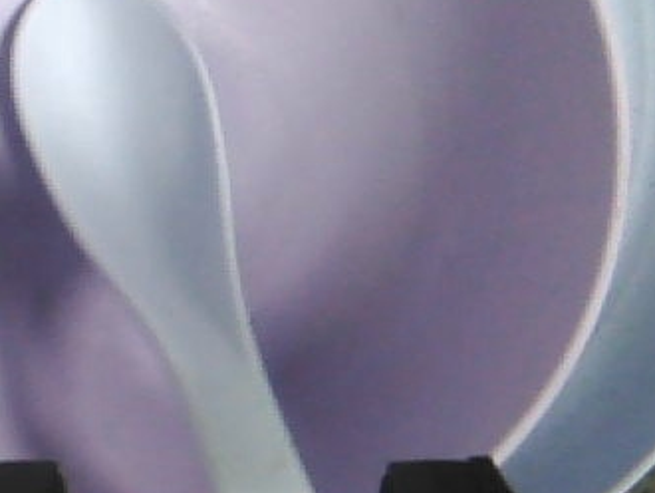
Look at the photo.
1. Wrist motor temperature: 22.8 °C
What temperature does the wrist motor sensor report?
22.8 °C
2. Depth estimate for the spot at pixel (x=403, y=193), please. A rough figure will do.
About 19 cm
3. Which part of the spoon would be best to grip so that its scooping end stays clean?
The handle
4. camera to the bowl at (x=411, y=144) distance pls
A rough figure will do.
About 19 cm
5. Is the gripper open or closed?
Open
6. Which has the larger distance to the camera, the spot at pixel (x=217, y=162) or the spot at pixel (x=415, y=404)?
The spot at pixel (x=217, y=162)
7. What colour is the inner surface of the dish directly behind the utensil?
Purple
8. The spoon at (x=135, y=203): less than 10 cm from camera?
No
